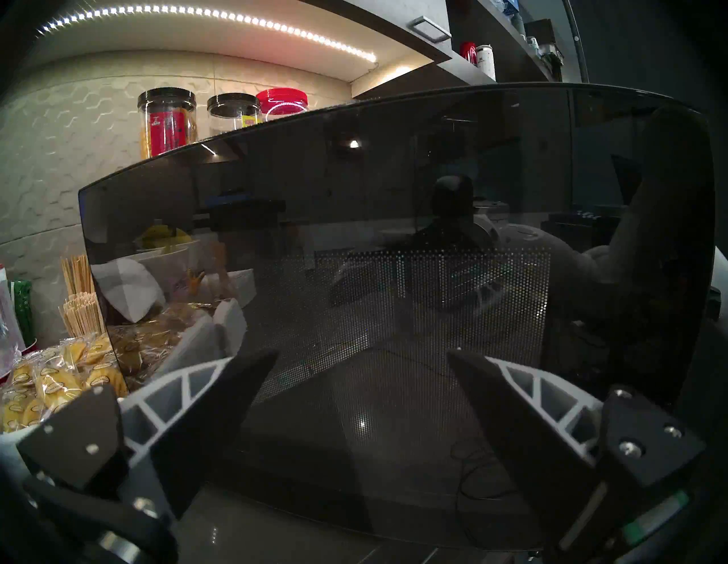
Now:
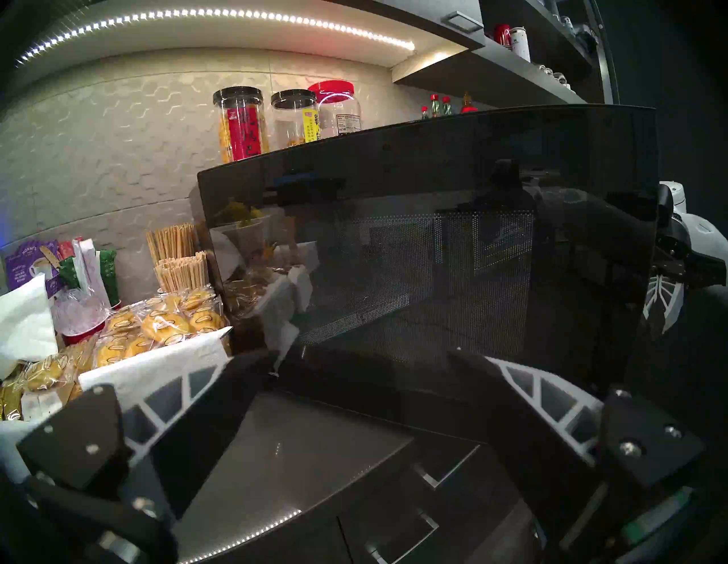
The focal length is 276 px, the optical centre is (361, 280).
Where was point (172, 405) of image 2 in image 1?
on the gripper
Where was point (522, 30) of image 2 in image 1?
[489, 48]
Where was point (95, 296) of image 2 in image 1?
[11, 335]
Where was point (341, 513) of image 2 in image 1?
out of view
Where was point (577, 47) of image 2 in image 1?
[541, 68]
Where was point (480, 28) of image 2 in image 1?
[448, 37]
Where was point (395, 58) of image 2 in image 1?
[355, 71]
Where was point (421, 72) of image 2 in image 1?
[382, 86]
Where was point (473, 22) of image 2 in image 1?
[440, 30]
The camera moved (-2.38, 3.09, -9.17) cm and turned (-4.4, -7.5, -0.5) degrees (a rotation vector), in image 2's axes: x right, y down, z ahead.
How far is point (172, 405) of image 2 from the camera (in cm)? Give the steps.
In image 1: it moves with the camera, so can't triangulate
Depth by eye ≈ 6.8 cm
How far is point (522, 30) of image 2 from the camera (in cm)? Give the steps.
In image 1: (489, 48)
Lens distortion: too large to triangulate
Depth by eye ≈ 85.1 cm
